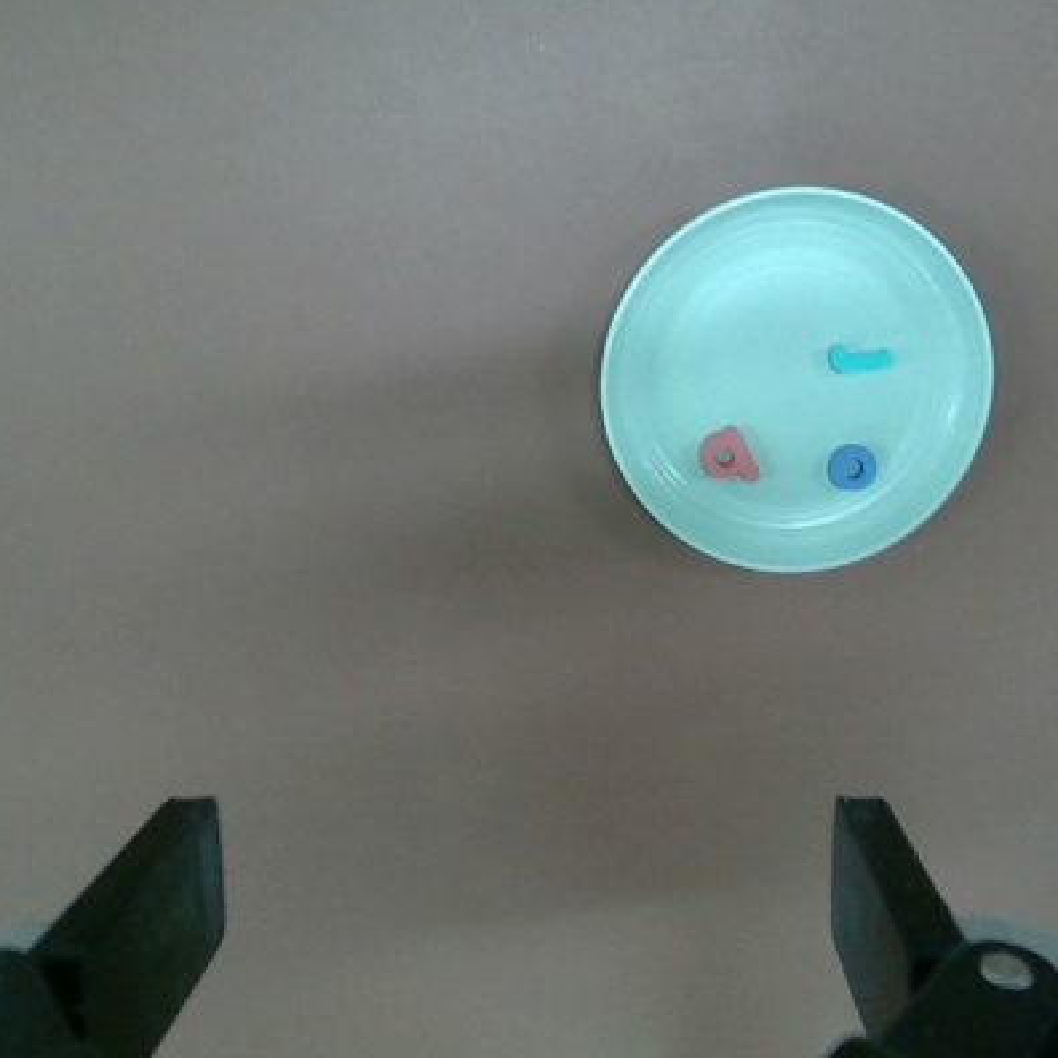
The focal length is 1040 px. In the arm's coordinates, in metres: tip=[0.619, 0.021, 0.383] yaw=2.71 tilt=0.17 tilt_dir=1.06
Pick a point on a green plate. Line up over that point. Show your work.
Green plate: at (733, 402)
Spot straight below the gripper: (585, 354)
Error right in the image ≈ 0.077 m
Error up in the image ≈ -0.027 m
Image right, in the arm's axes = (cos(yaw), sin(yaw)) = (cos(2.71), sin(2.71)) = (-0.908, 0.418)
Image up, in the arm's axes = (-sin(yaw), cos(yaw)) = (-0.418, -0.908)
Move = error right × image right + error up × image up = 0.077 × (-0.908, 0.418) + (-0.027) × (-0.418, -0.908) = (-0.059, 0.057) m
Goal = tip + move = (0.619, 0.021) + (-0.059, 0.057) = (0.560, 0.078) m
Length of the move = √((-0.059)² + 0.057²) = 0.082 m
Lined up before the move (within 0.02 m)? 0.082 ≥ 0.02, so no
